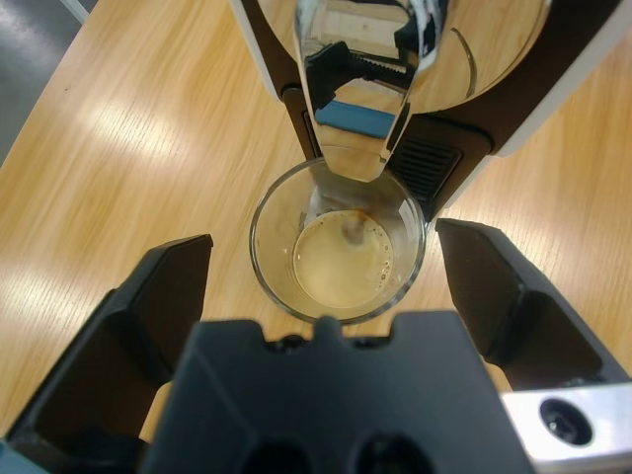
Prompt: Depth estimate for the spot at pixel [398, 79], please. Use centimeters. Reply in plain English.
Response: The z-distance from the camera to the spot at pixel [398, 79] is 6.4 cm.

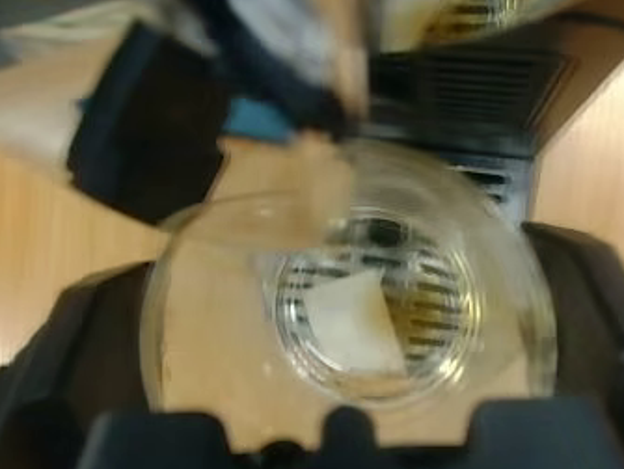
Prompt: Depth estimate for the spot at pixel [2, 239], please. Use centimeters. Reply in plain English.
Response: The z-distance from the camera to the spot at pixel [2, 239] is 24.2 cm.

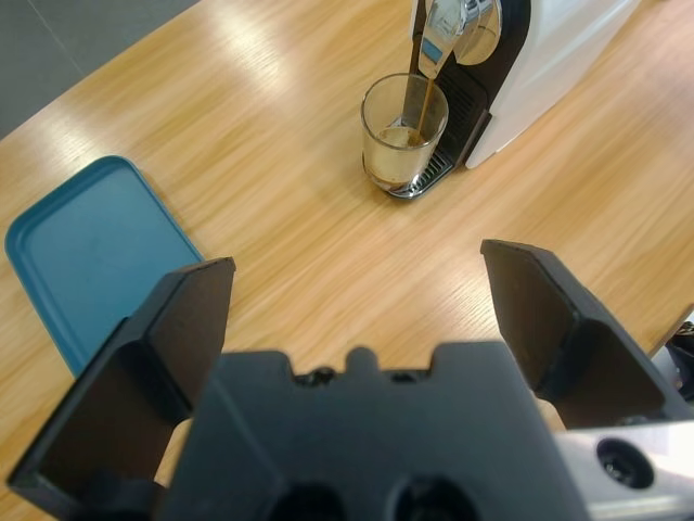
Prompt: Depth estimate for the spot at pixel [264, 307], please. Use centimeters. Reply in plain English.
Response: The z-distance from the camera to the spot at pixel [264, 307] is 34.6 cm.

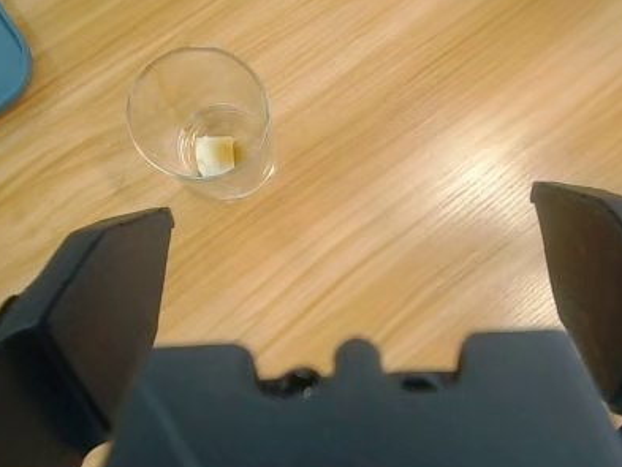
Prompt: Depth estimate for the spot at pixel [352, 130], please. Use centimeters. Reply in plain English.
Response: The z-distance from the camera to the spot at pixel [352, 130] is 33.3 cm.

